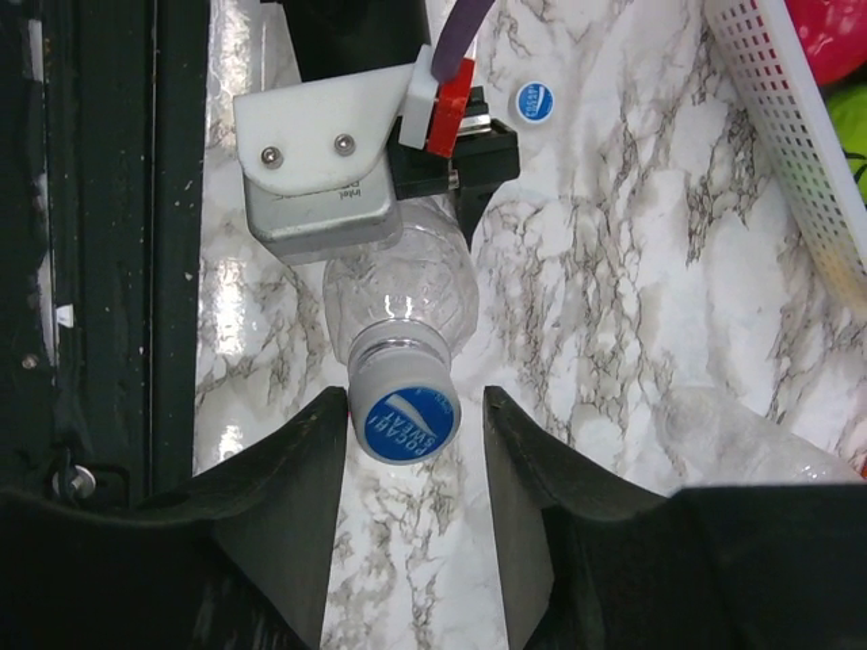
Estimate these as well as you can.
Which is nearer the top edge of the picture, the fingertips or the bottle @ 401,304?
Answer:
The bottle @ 401,304
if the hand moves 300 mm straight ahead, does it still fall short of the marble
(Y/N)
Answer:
N
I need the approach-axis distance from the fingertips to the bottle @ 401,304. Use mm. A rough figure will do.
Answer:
33 mm
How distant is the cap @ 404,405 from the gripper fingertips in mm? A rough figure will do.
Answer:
8 mm
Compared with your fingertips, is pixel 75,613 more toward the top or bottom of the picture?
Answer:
Bottom
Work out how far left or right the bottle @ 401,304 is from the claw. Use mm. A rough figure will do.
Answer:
Left: 5 mm
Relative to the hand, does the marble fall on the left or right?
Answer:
Right
